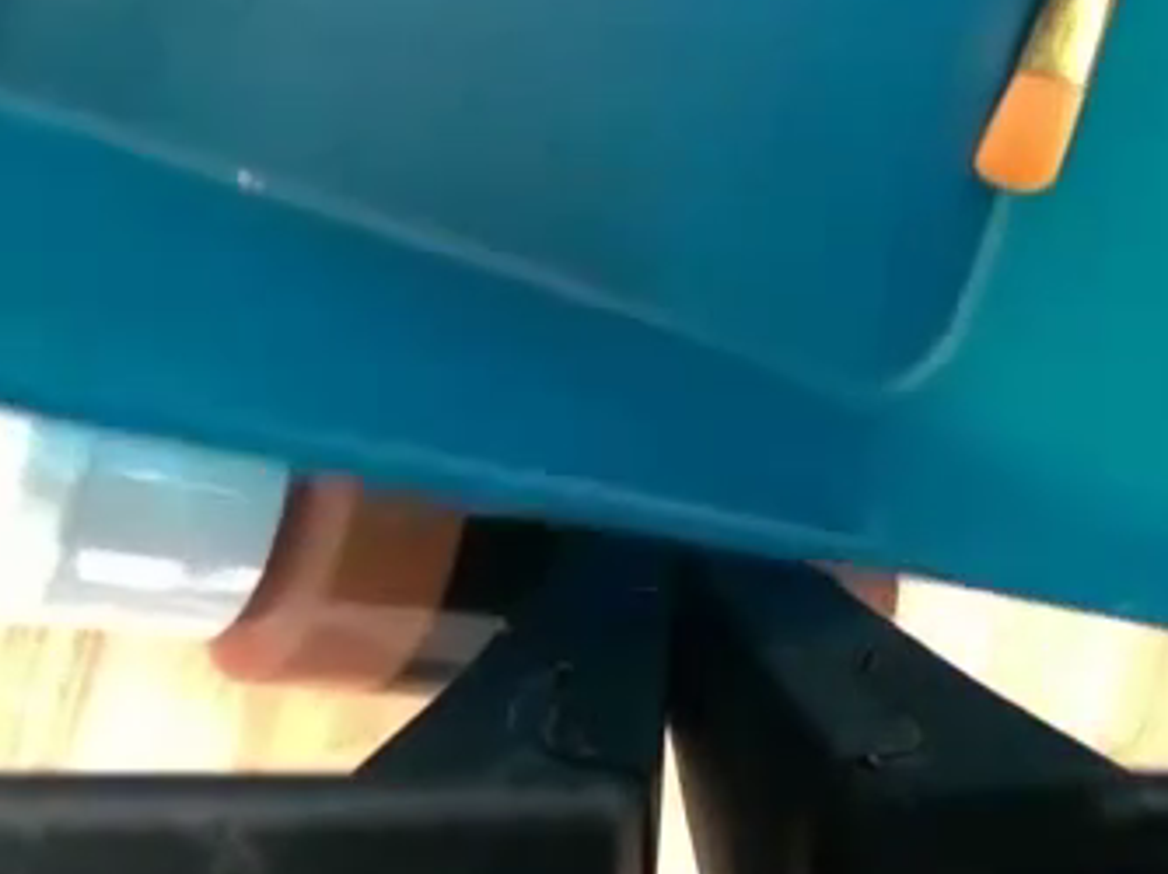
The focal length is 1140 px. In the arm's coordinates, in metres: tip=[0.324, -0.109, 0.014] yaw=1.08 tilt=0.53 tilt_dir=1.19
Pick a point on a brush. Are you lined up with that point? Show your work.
Brush: at (1040, 110)
Where the gripper would land: (533, 445)
Offset right in the picture ≈ 0.070 m
Offset up in the picture ≈ 0.035 m
Picture right, in the arm's axes = (cos(yaw), sin(yaw)) = (cos(1.08), sin(1.08)) = (0.471, 0.882)
Picture up, in the arm's axes = (-sin(yaw), cos(yaw)) = (-0.882, 0.471)
Move = offset right × picture right + offset up × picture up = 0.070 × (0.471, 0.882) + 0.035 × (-0.882, 0.471) = (0.002, 0.078) m
Target = tip + move = (0.324, -0.109) + (0.002, 0.078) = (0.326, -0.031) m
Length of the move = √(0.002² + 0.078²) = 0.078 m
Lined up (within 0.02 m)? 0.078 ≥ 0.02, so no
